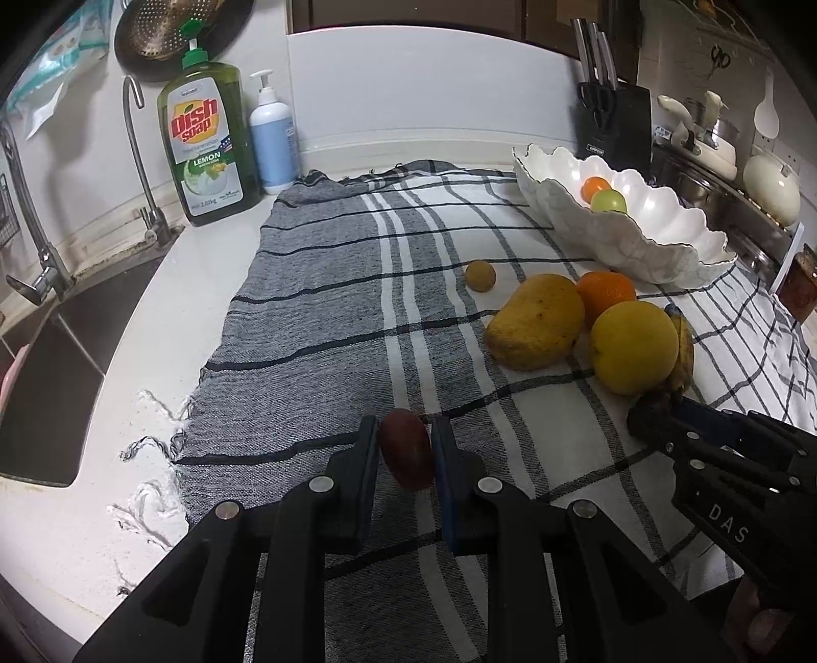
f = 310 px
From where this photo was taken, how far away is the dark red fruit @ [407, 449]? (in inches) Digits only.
4.2
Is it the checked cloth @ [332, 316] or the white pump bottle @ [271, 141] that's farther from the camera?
white pump bottle
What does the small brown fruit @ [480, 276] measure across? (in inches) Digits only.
0.9
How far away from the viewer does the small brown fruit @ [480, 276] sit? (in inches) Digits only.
8.3
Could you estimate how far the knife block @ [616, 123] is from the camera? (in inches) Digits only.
13.3
